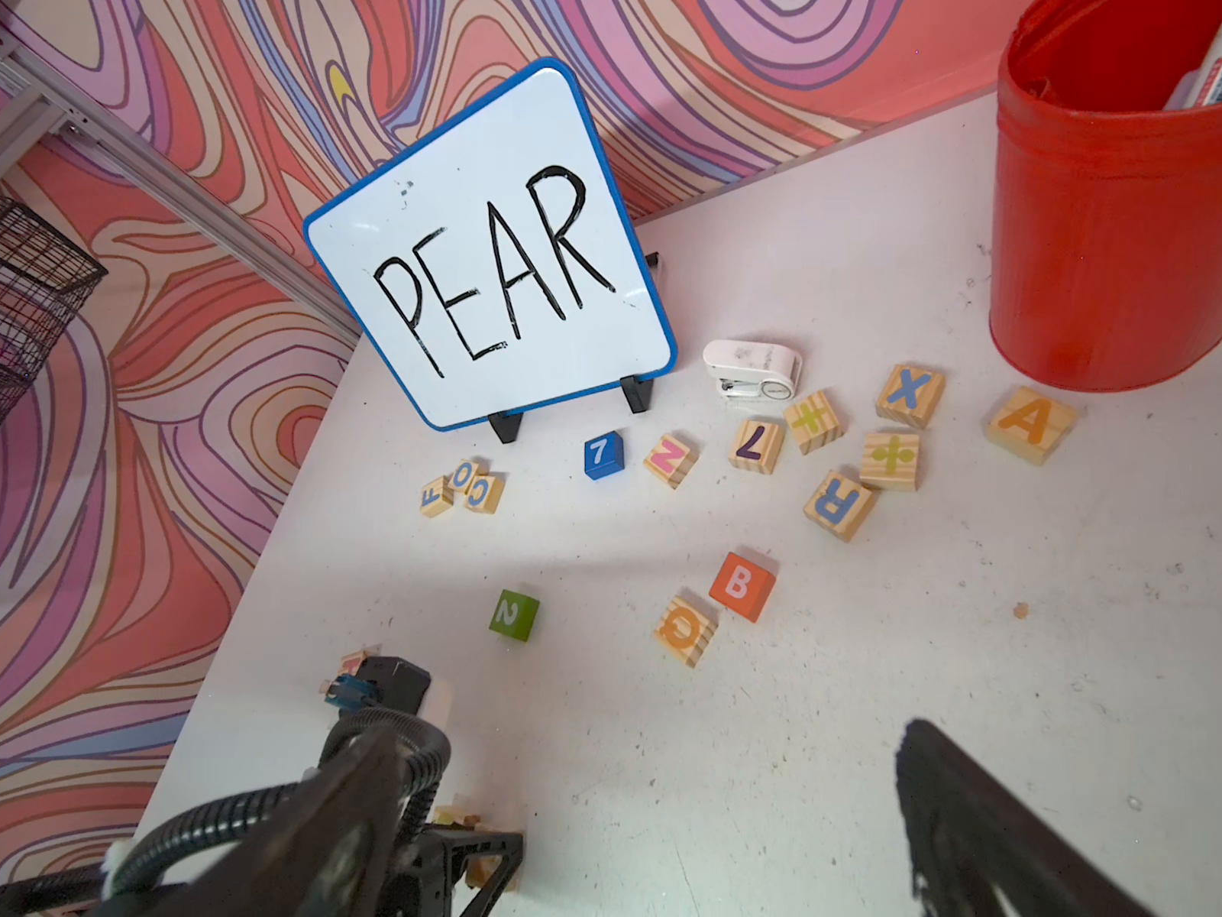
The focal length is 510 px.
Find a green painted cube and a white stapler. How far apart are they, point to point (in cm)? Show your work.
Green painted cube: pixel (513, 619), depth: about 39.6 cm
White stapler: pixel (758, 371), depth: about 36.4 cm
Difference in the image plane: about 25.1 cm
Depth difference = 39.6 - 36.4 = 3.2 cm
Distance = sqrt(difference in the image plane^2 + depth difference^2) = sqrt(25.1^2 + 3.2^2) = 25.3 cm
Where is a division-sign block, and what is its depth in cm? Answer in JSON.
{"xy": [671, 460], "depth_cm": 39.2}
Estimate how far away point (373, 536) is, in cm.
55.8
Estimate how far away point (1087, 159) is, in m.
0.19
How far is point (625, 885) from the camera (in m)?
0.29
